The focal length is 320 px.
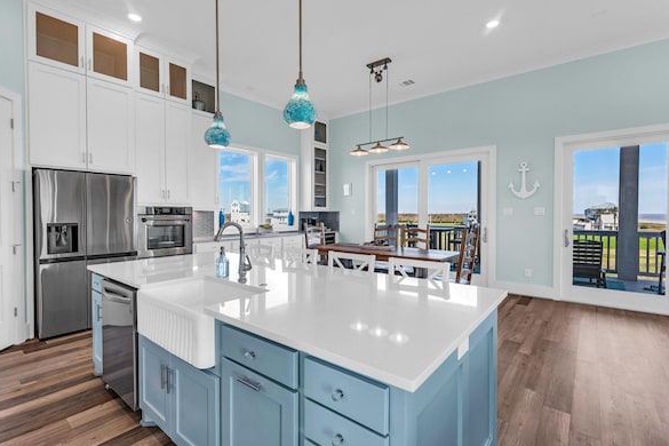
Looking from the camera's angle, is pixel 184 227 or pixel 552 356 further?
pixel 184 227

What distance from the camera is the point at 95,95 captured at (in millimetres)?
3217

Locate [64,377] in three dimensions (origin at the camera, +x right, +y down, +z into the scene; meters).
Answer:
(-1.98, 1.14, 2.33)

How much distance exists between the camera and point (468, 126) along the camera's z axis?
5.09 m

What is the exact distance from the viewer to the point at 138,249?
3581 mm

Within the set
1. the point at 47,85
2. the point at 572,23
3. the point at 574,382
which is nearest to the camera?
the point at 574,382

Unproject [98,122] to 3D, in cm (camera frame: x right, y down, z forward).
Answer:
(-245, -104, 325)

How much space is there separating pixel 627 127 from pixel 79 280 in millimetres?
6308

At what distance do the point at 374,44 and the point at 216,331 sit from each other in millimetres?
3744

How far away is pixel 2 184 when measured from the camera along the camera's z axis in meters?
2.71

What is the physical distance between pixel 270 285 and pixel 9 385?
214cm

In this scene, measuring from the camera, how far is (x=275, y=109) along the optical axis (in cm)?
587

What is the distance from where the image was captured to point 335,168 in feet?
22.2

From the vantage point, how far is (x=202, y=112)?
4.37 m

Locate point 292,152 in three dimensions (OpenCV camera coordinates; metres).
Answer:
(-0.82, -1.36, 6.17)

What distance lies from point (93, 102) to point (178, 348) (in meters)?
3.10

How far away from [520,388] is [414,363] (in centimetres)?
198

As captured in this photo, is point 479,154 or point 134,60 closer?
point 134,60

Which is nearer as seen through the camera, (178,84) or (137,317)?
(137,317)

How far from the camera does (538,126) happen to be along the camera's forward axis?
14.8 feet

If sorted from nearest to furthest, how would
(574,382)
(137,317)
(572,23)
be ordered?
(137,317)
(574,382)
(572,23)

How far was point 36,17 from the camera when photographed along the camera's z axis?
284 centimetres

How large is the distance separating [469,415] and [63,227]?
3676 millimetres
